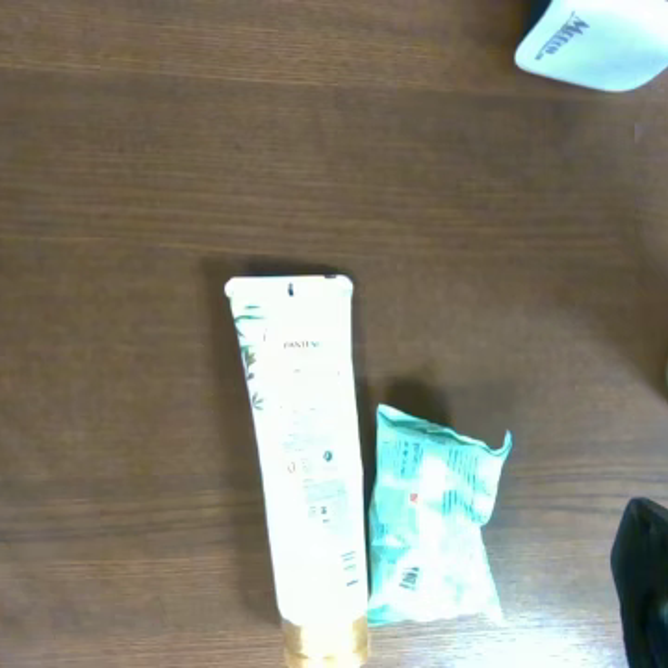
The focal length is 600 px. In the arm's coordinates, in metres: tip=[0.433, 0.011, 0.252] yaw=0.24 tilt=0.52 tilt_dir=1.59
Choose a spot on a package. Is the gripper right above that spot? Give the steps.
Package: at (436, 464)
Going straight down, the gripper lands at: (222, 415)
Error right in the picture ≈ 0.117 m
Error up in the picture ≈ -0.024 m
Picture right, in the arm's axes = (cos(yaw), sin(yaw)) = (cos(0.24), sin(0.24)) = (0.971, 0.238)
Picture up, in the arm's axes = (-sin(yaw), cos(yaw)) = (-0.238, 0.971)
Move = error right · picture right + error up · picture up = 0.117 · (0.971, 0.238) + (-0.024) · (-0.238, 0.971) = (0.119, 0.005) m
New position = tip + move = (0.433, 0.011) + (0.119, 0.005) = (0.552, 0.016) m
Distance to move = √(0.119² + 0.005²) = 0.119 m
Lined up (within 0.02 m)? 0.119 ≥ 0.02, so no
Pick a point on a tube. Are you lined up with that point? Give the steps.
Tube: at (292, 308)
Going straight down, the gripper lands at: (222, 415)
Error right in the picture ≈ 0.038 m
Error up in the picture ≈ 0.061 m
Picture right, in the arm's axes = (cos(yaw), sin(yaw)) = (cos(0.24), sin(0.24)) = (0.971, 0.238)
Picture up, in the arm's axes = (-sin(yaw), cos(yaw)) = (-0.238, 0.971)
Move = error right · picture right + error up · picture up = 0.038 · (0.971, 0.238) + 0.061 · (-0.238, 0.971) = (0.022, 0.068) m
New position = tip + move = (0.433, 0.011) + (0.022, 0.068) = (0.455, 0.079) m
Distance to move = √(0.022² + 0.068²) = 0.071 m
Lined up (within 0.02 m)? 0.071 ≥ 0.02, so no
